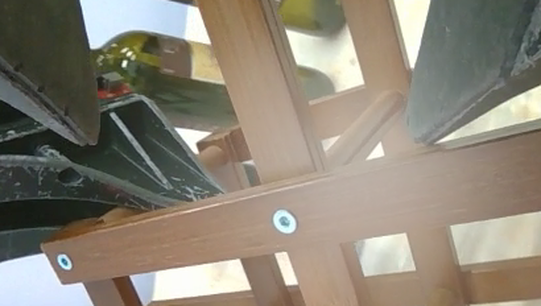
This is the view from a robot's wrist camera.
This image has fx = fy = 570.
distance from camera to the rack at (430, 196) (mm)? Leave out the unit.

143

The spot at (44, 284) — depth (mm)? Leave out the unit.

921

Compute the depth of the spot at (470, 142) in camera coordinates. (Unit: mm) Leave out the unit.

138

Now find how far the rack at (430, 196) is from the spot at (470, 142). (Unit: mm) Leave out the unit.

16

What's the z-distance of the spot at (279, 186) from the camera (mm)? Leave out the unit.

163

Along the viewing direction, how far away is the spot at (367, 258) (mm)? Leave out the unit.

463

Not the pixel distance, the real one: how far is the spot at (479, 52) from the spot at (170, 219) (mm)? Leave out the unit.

114

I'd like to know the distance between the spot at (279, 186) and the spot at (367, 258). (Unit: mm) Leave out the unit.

318

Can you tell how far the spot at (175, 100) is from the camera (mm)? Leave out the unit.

463

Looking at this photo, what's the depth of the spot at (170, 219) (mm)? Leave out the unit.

186

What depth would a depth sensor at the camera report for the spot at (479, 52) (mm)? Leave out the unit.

106

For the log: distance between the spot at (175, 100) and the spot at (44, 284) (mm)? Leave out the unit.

606

